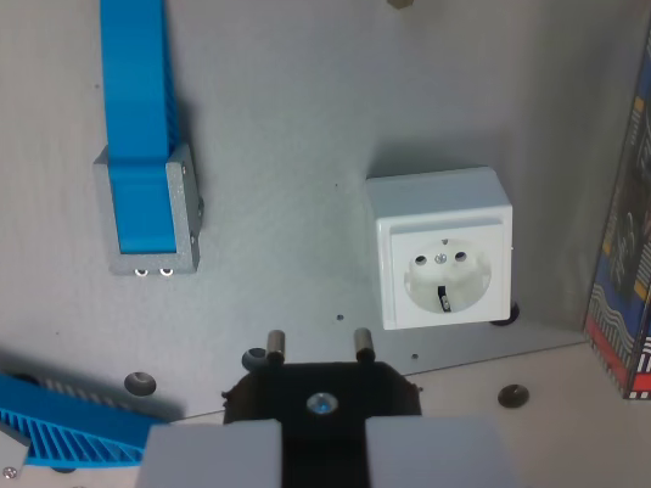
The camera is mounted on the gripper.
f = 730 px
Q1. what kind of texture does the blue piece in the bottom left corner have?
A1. it has a row of slanted ridges along its side.

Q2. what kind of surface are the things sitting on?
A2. a grey, metal-looking surface with holes

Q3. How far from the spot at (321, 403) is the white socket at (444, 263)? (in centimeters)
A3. 25.0

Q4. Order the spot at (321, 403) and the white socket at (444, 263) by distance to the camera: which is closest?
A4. spot at (321, 403)

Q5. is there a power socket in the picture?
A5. yes, there is

